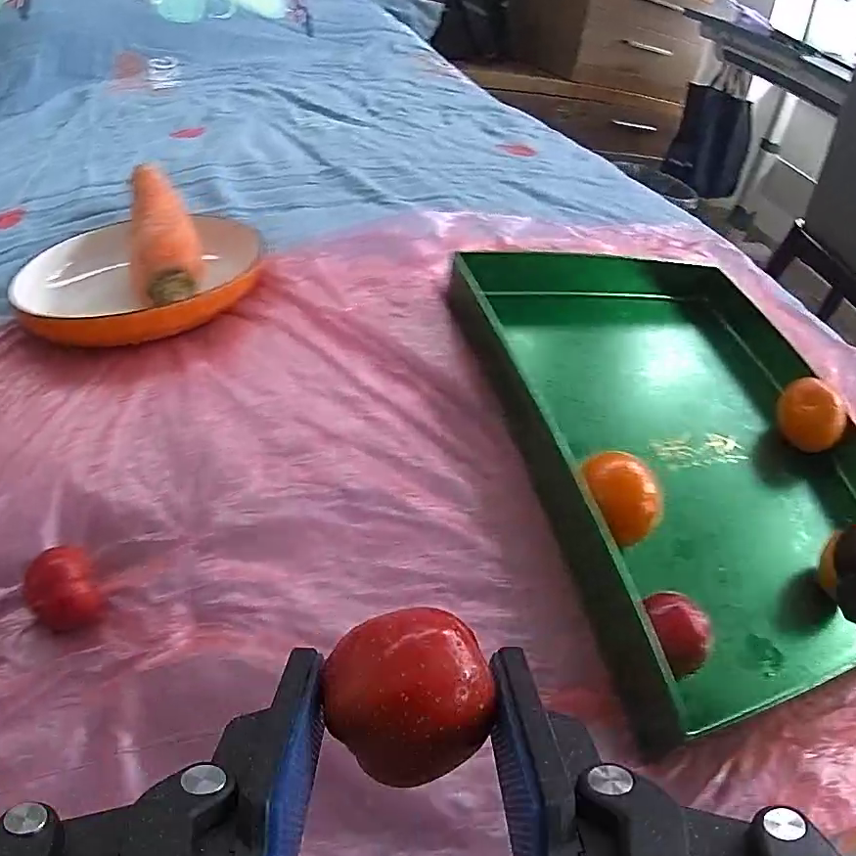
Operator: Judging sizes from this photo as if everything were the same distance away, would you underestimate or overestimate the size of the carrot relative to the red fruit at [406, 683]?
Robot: underestimate
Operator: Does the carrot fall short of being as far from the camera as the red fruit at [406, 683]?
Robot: no
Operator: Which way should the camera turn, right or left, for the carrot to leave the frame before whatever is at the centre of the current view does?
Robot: right
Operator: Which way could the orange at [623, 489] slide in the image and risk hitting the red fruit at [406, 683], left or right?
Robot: left
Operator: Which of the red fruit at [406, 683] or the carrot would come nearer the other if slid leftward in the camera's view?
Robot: the red fruit
